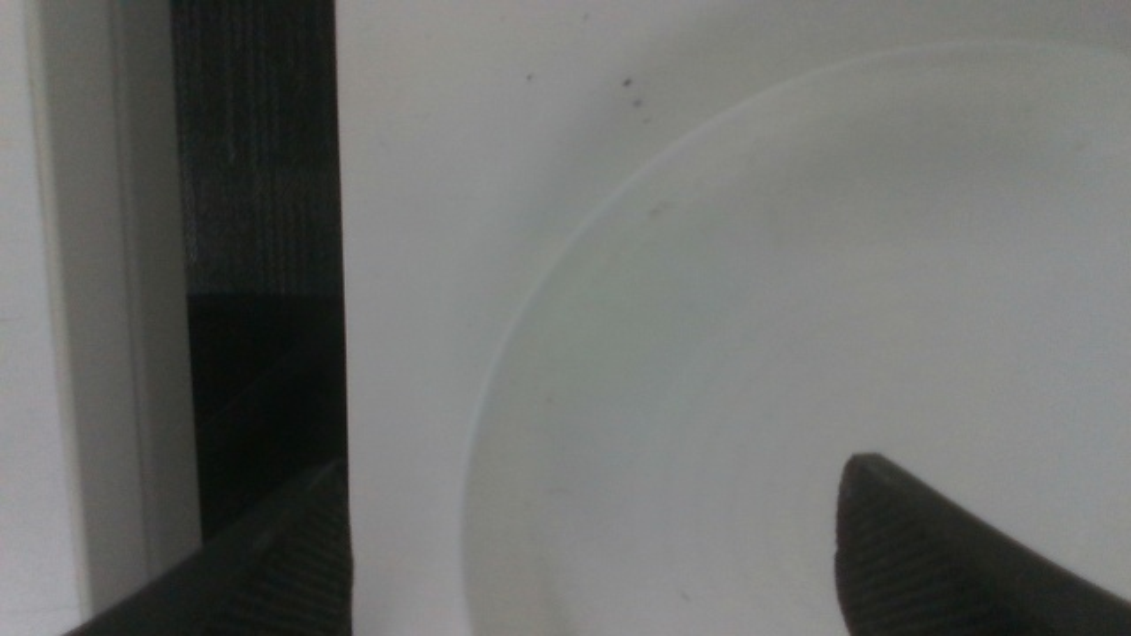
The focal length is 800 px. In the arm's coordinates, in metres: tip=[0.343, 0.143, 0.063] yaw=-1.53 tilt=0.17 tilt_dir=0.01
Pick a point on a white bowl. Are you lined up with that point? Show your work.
White bowl: pixel (831, 301)
Where the gripper would land: (588, 408)
Offset right in the picture ≈ 0.049 m
Offset up in the picture ≈ 0.021 m
Picture right, in the arm's axes = (cos(yaw), sin(yaw)) = (cos(-1.53), sin(-1.53)) = (0.041, -0.999)
Picture up, in the arm's axes = (-sin(yaw), cos(yaw)) = (0.999, 0.041)
Move = offset right · picture right + offset up · picture up = 0.049 · (0.041, -0.999) + 0.021 · (0.999, 0.041) = (0.023, -0.048) m
Goal = tip + move = (0.343, 0.143) + (0.023, -0.048) = (0.366, 0.095) m
Distance to move = √(0.023² + (-0.048)²) = 0.053 m
Lined up (within 0.02 m)? 0.053 ≥ 0.02, so no
